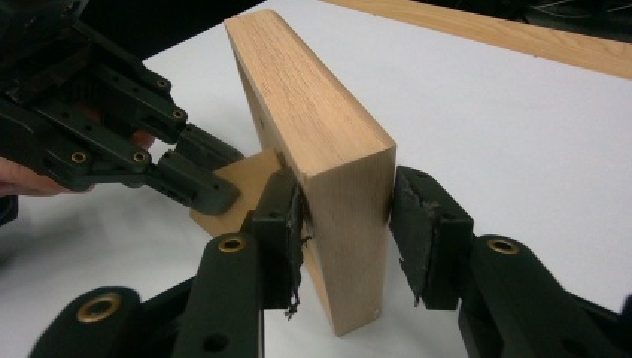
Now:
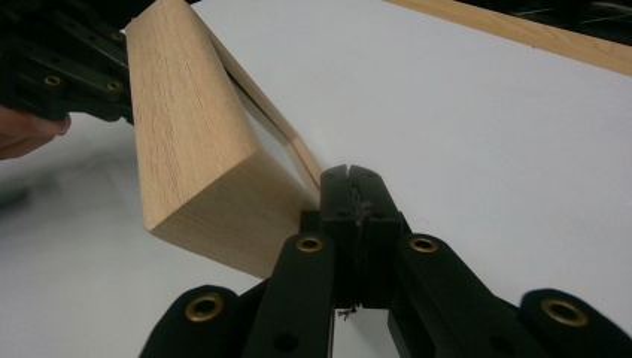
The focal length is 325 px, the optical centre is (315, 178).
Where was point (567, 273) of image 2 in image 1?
hidden
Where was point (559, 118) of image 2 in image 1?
[560, 132]
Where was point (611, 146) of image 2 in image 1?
[616, 161]
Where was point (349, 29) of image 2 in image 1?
[348, 48]
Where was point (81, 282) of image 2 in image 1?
hidden
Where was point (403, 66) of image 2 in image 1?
[400, 84]
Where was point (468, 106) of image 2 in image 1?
[465, 124]
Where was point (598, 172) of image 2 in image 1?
[600, 189]
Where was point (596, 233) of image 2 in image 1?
[597, 256]
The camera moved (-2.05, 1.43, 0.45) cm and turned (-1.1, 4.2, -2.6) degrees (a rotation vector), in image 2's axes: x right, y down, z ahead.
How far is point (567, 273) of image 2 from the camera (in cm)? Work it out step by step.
Same point in image 1: hidden, so can't triangulate
Depth: about 16.4 cm
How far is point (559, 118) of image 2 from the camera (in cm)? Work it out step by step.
Same point in image 1: (560, 132)
Lens distortion: small
With the camera's turn undone = (560, 132) rotated by (1.1, -4.2, 2.6) degrees = (527, 138)
Parallax in x = 527 - 559 = -32 px
Pixels from centre = 527 - 315 = 212 px
Depth = (focal length * move right - pixels from centre * move ahead) / parallax = (325 * (-2.05) - 212 * 0.45) / (-32) = (-666.25 - 95.4) / (-32) = -761.65 / (-32) = 23.8 cm
